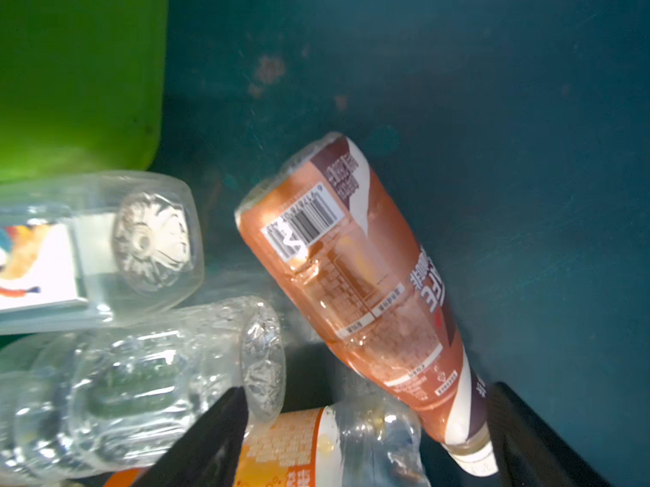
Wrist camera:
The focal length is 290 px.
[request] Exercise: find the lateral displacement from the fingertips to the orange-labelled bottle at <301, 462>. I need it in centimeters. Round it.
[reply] Roughly 2 cm left for the orange-labelled bottle at <301, 462>.
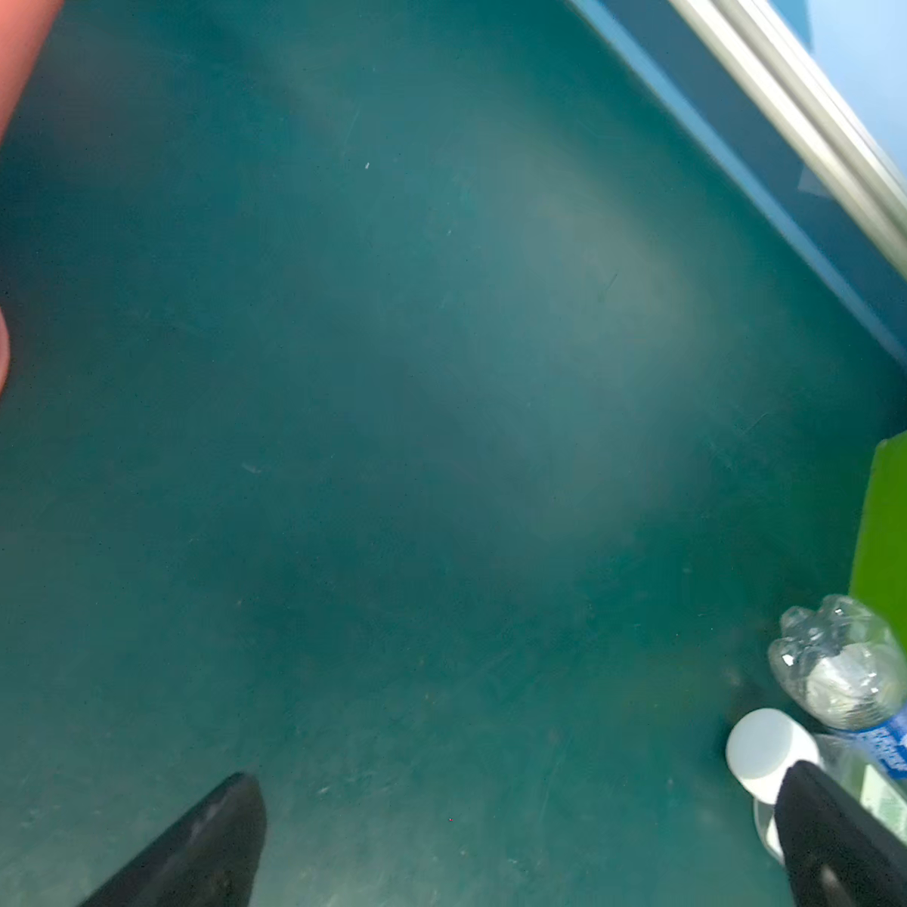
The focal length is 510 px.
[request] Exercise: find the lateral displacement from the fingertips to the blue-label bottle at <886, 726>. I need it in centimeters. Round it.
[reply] Roughly 20 cm right for the blue-label bottle at <886, 726>.
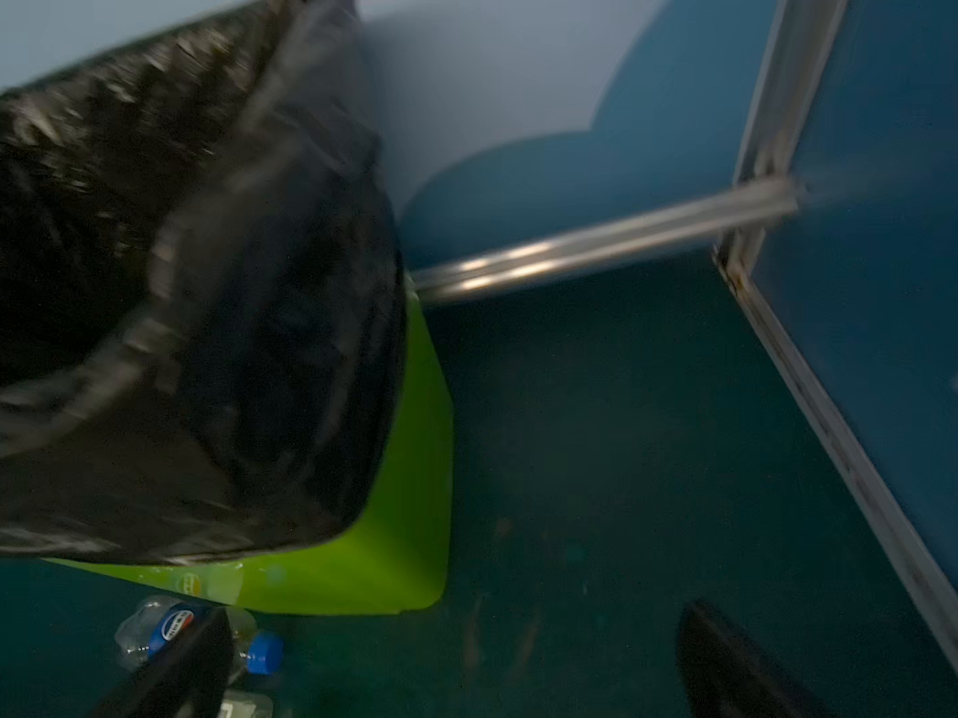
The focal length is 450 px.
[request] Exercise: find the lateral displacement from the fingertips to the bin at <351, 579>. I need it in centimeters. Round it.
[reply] Roughly 6 cm left for the bin at <351, 579>.
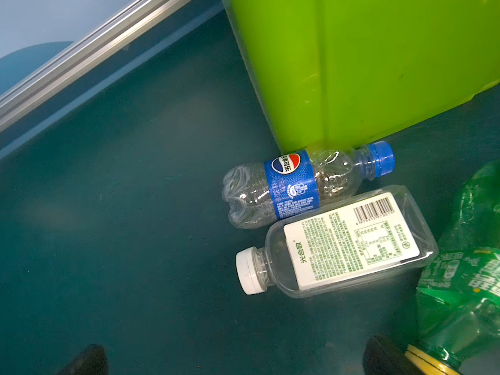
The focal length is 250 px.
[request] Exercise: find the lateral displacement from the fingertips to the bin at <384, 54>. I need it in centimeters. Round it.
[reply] Roughly 11 cm right for the bin at <384, 54>.
